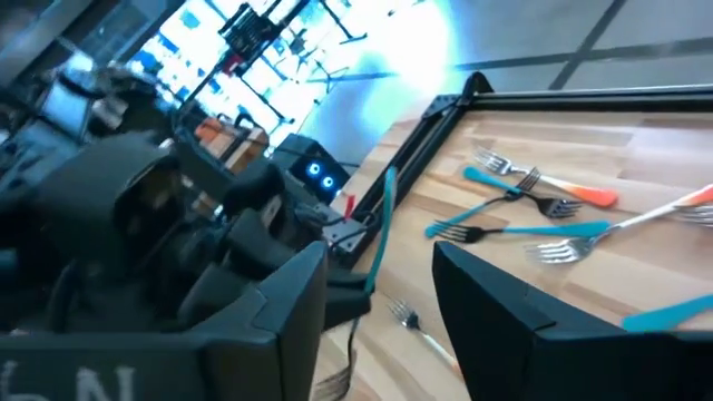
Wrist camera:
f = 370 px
Tell me if the slim teal-handled utensil @ (662,319) is further right than the fingers. Return JSON.
Answer:
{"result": true}
Would you say the orange-handled fork @ (599,196) is less than 50 centimeters from the gripper's fingertips? Return JSON.
Answer:
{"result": true}
How far should the fingers shift up or down, in the wrist frame, to be in line with the slim teal-handled utensil @ (662,319) (cm)? Return JSON. Count down as positive.
Answer:
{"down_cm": 14.2}
If the hand keeps moving straight where it points, how far until the fingertips are level with the slim teal-handled utensil @ (662,319) (cm)? Return JSON.
Answer:
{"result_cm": 14.9}
